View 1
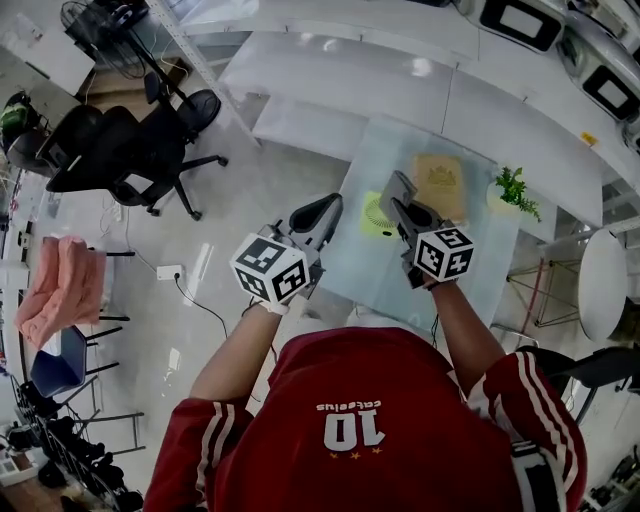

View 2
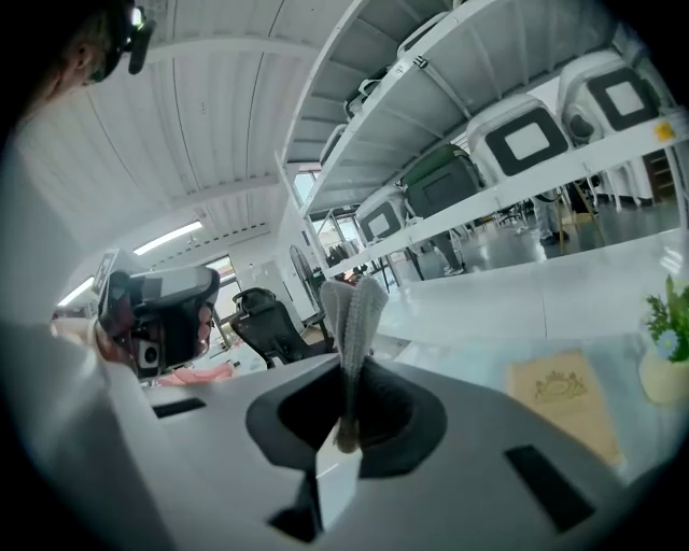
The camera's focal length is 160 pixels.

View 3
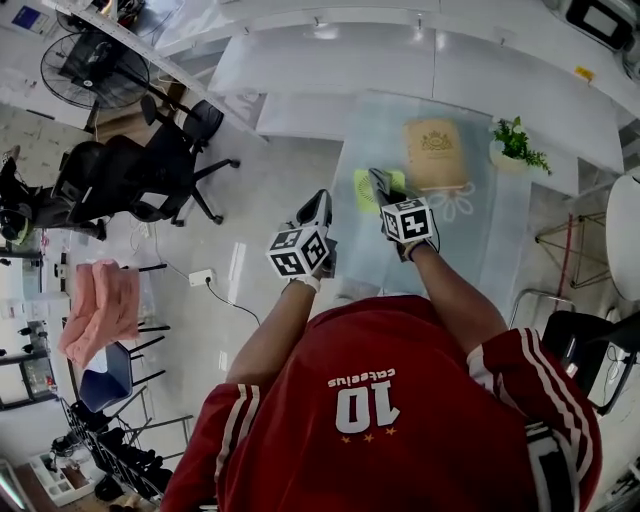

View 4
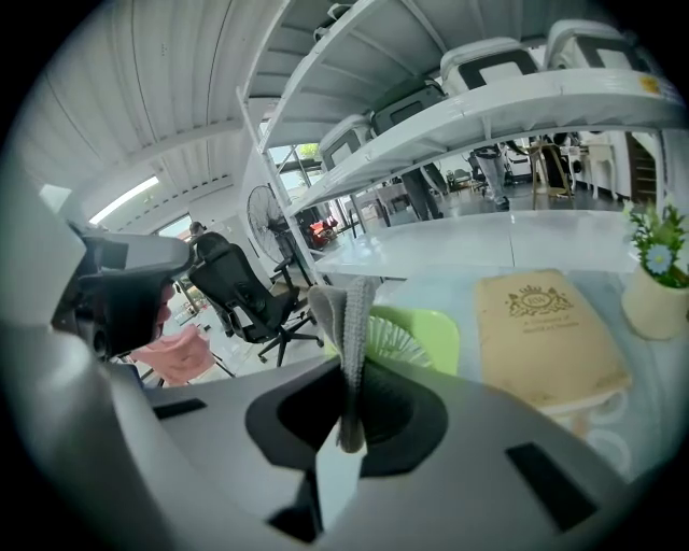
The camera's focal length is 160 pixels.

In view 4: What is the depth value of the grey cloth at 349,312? ~0.09 metres
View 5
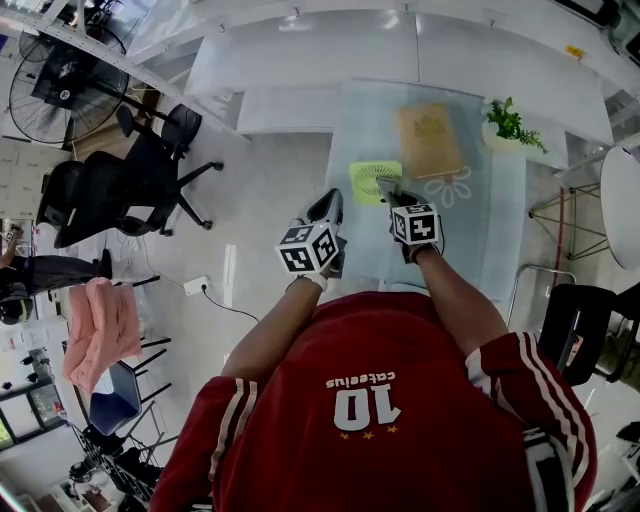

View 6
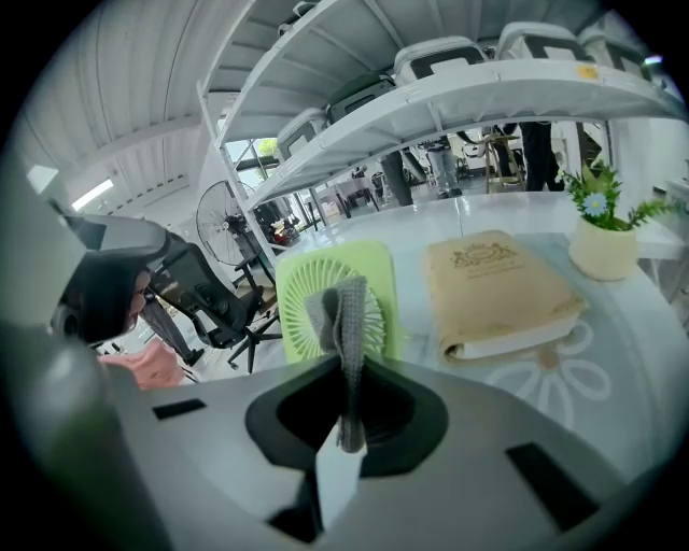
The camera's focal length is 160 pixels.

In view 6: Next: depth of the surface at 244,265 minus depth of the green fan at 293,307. ~0.91 metres
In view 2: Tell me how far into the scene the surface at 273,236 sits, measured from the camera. ~3.88 metres
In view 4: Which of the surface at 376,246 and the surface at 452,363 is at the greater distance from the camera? the surface at 376,246
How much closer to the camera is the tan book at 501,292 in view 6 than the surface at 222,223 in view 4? 2.55 metres
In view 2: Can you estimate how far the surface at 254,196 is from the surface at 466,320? ~3.45 metres
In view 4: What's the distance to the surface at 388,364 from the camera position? ~0.09 metres
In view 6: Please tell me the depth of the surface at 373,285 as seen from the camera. ~0.11 metres
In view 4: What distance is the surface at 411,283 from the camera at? ~0.41 metres
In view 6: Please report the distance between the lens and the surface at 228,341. ~0.91 metres
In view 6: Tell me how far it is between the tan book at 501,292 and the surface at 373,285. ~0.15 metres
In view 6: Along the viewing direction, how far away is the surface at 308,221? ~4.59 metres
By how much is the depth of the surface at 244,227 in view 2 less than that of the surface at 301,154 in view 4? 0.70 metres
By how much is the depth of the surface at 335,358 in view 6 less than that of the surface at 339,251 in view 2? 4.39 metres
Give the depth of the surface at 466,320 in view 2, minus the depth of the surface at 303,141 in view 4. -0.36 metres
